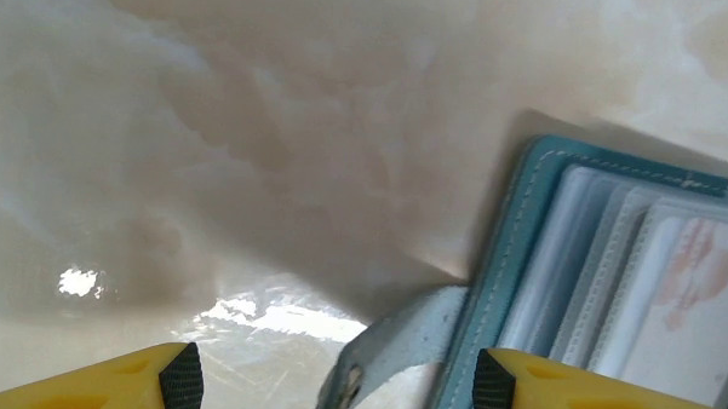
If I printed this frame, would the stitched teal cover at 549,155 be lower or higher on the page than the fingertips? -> higher
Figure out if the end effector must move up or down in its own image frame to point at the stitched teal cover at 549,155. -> up
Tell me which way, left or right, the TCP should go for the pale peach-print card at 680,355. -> right
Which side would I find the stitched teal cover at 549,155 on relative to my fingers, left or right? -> right
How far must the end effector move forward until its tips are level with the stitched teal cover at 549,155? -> 0.029m
